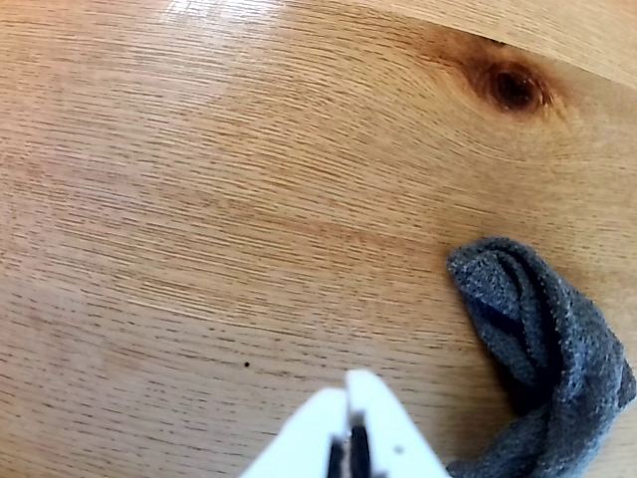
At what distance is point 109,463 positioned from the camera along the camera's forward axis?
3.23 inches

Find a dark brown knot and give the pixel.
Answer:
(513, 88)

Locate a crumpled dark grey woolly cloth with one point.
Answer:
(542,349)
